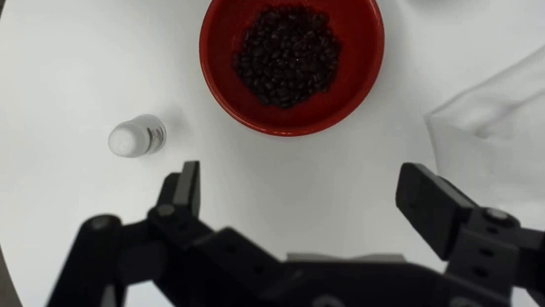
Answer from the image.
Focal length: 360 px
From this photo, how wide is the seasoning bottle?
approximately 3.4 cm
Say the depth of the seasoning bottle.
approximately 32.3 cm
